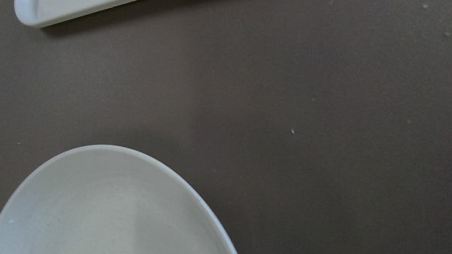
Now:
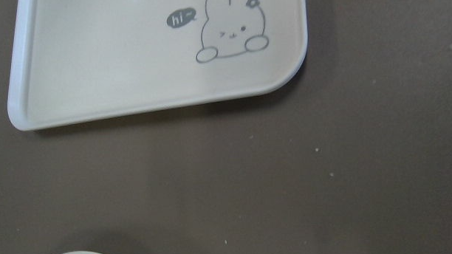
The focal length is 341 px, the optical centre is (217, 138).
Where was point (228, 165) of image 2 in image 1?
[297, 38]
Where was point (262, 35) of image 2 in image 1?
out of view
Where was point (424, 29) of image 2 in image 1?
out of view
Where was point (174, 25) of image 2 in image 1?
out of view
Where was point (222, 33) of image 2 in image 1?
out of view
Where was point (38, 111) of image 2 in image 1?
[50, 5]
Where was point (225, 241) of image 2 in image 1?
[290, 132]
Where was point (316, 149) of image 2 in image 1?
[425, 6]
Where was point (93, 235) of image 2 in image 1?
[110, 139]
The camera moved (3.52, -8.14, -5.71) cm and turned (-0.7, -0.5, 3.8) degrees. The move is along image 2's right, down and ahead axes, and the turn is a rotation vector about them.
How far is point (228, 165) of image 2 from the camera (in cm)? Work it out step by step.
Same point in image 1: (297, 38)
Lens distortion: small
Corrected for the turn = (297, 38) rotated by (0.7, 0.5, -3.8) degrees = (293, 28)
Shift in y = 28 - 165 = -137 px
Pixels from centre = 28 - 138 = -110 px
Depth = (focal length * move down - pixels from centre * move ahead) / shift = (341 * (-8.14) - (-110) * (-5.71)) / (-137) = (-2775.74 - 628.1) / (-137) = -3403.84 / (-137) = 24.8 cm
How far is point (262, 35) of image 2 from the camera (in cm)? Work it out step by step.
Same point in image 1: out of view, so can't triangulate
Depth by eye ~ 25.3 cm
